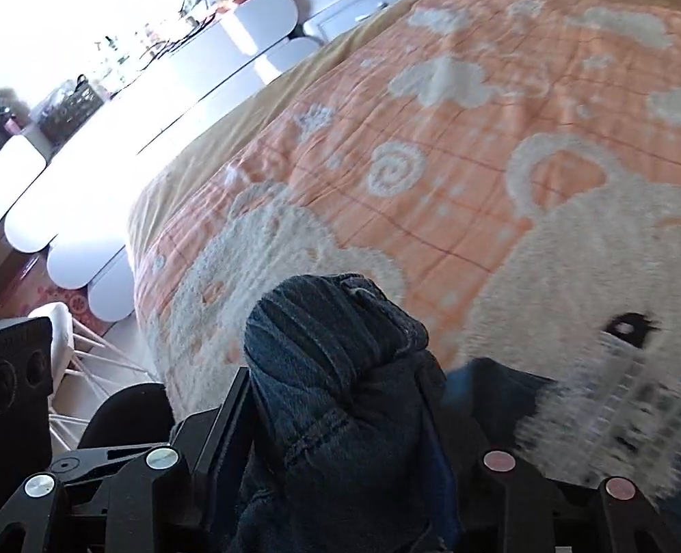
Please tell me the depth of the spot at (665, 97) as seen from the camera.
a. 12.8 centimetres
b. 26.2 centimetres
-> b
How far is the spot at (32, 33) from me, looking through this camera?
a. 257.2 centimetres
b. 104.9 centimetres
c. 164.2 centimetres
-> b
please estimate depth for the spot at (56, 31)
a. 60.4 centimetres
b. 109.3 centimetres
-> b
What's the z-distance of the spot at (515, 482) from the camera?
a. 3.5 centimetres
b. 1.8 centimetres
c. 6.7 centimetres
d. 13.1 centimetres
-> c
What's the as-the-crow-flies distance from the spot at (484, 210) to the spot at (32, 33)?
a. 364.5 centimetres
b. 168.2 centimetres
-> b
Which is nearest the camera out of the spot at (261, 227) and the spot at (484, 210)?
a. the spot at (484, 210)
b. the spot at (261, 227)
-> a
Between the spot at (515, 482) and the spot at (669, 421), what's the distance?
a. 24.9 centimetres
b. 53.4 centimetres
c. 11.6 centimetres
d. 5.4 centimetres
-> c
